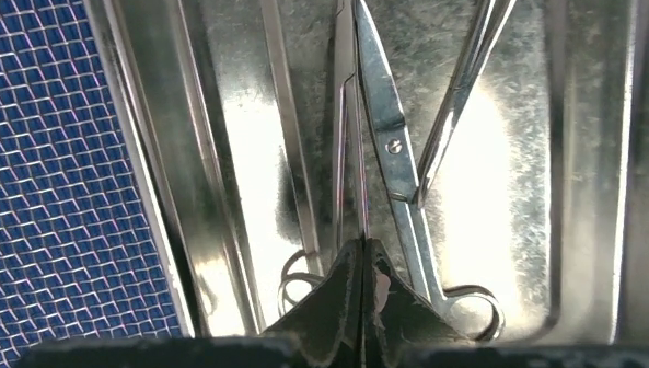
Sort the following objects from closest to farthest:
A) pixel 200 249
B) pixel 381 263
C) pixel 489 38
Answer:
pixel 381 263
pixel 489 38
pixel 200 249

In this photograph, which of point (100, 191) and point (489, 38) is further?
point (100, 191)

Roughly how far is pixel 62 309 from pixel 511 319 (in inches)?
6.64

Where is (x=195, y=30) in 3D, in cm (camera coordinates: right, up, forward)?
(-3.8, 4.5, 14.5)

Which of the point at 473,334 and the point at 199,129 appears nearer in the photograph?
the point at 199,129

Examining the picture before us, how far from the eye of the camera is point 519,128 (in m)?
0.15

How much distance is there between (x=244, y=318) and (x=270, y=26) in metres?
0.10

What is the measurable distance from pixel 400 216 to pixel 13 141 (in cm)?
12.9

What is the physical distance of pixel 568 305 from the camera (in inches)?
6.92

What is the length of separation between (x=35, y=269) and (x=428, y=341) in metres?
0.16

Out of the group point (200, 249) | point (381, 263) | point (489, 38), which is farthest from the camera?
point (200, 249)

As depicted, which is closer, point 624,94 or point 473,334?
point 624,94

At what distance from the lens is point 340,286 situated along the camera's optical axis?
0.338 ft

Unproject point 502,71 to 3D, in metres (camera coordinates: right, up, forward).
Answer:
(0.058, 0.036, 0.148)

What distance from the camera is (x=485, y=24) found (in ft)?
0.47

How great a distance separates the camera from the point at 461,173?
15.8 centimetres

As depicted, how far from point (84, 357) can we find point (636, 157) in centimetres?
17.6

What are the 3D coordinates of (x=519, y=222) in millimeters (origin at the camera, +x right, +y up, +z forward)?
(70, -14, 164)

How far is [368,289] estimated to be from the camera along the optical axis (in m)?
0.10

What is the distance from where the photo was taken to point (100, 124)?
0.530 feet

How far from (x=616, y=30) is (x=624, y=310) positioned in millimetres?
106

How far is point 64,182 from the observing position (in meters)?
0.17

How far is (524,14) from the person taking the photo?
0.469ft
